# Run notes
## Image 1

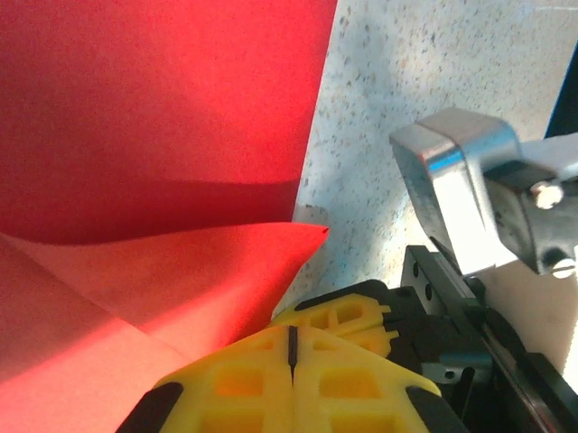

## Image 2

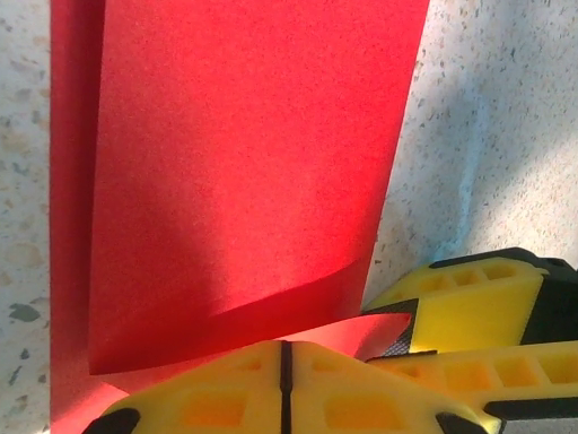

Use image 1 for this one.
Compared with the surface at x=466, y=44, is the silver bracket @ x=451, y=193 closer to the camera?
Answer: Yes.
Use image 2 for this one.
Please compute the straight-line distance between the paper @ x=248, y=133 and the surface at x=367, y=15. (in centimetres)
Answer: 4.6 centimetres.
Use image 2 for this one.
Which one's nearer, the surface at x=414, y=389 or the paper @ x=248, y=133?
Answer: The surface at x=414, y=389.
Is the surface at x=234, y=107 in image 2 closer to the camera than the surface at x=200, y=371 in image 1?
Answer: No.
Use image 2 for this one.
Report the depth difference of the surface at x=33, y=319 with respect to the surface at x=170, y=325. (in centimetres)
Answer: -2.2 centimetres.
